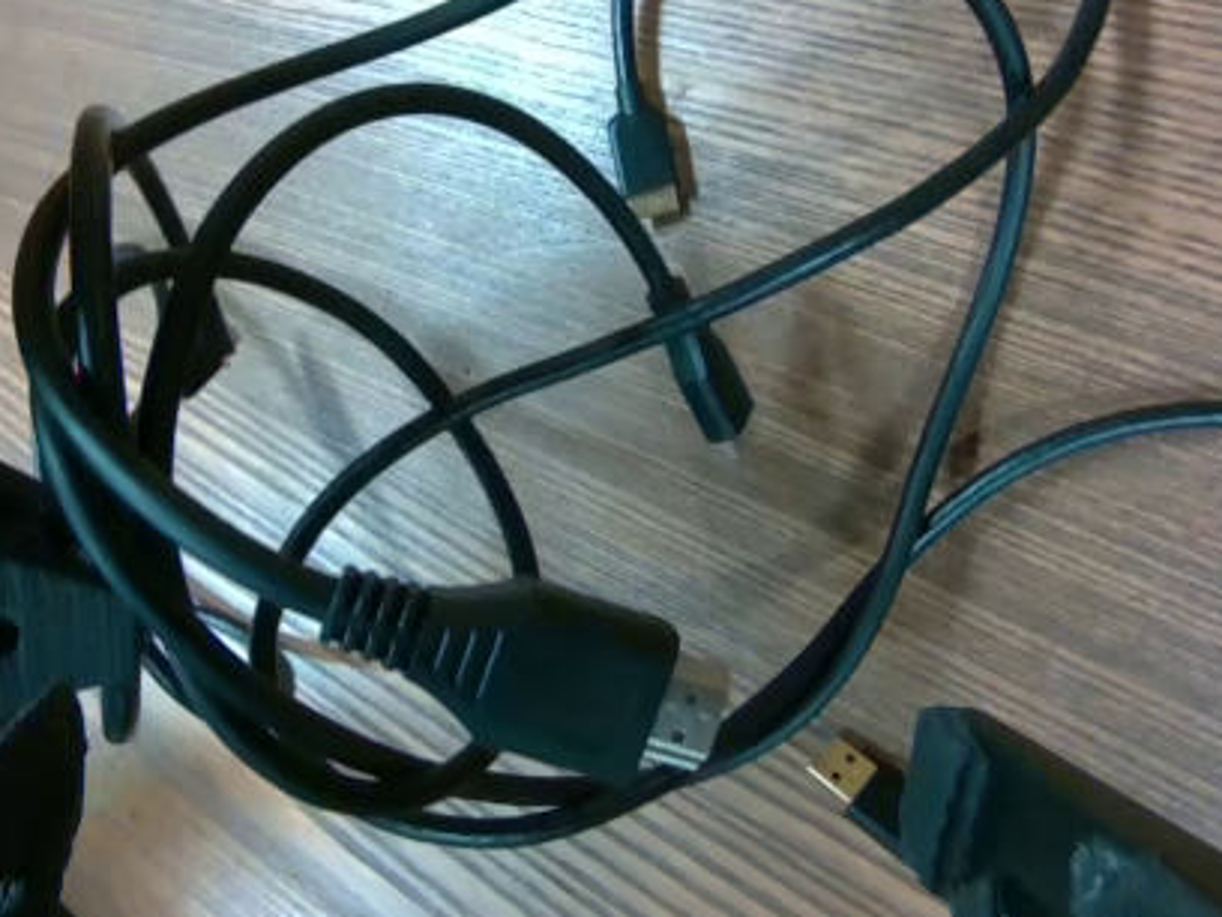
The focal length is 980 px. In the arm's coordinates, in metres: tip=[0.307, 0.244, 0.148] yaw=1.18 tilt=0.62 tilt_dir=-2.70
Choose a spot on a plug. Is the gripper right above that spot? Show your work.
Plug: at (549, 663)
Spot straight below the gripper: (612, 677)
Error right in the image ≈ -0.007 m
Error up in the image ≈ 0.001 m
Image right, in the arm's axes = (cos(yaw), sin(yaw)) = (cos(1.18), sin(1.18)) = (0.381, 0.925)
Image up, in the arm's axes = (-sin(yaw), cos(yaw)) = (-0.925, 0.381)
Move = error right × image right + error up × image up = -0.007 × (0.381, 0.925) + 0.001 × (-0.925, 0.381) = (-0.004, -0.006) m
Target = tip + move = (0.307, 0.244) + (-0.004, -0.006) = (0.303, 0.238) m
Length of the move = √((-0.004)² + (-0.006)²) = 0.007 m
Lined up (within 0.02 m)? 0.007 < 0.02, so yes
